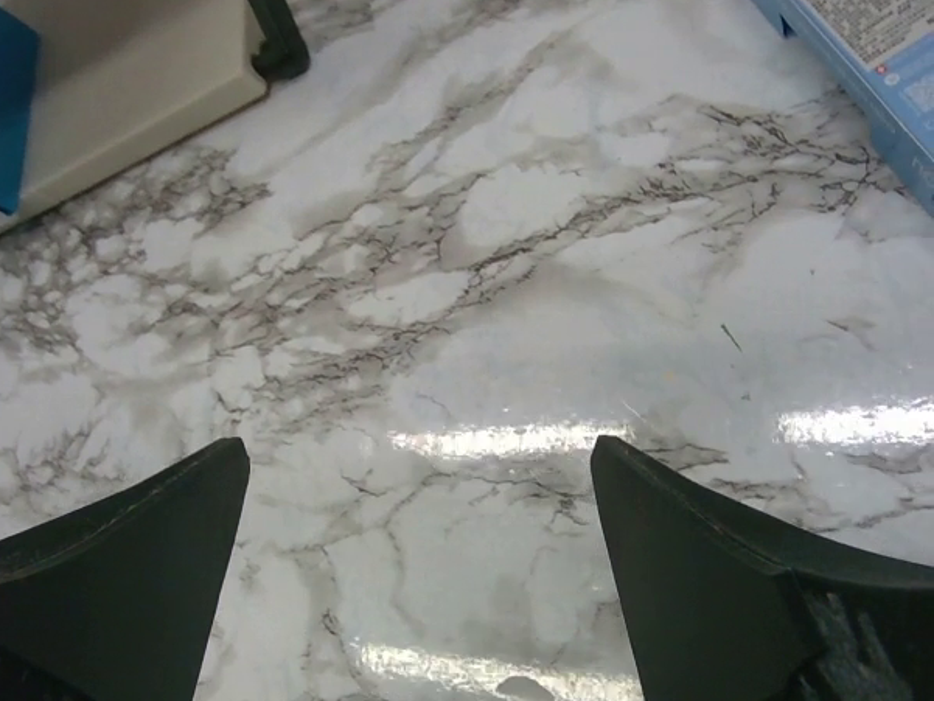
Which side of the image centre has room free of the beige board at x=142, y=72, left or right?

right

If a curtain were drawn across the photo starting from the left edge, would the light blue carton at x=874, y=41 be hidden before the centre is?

no

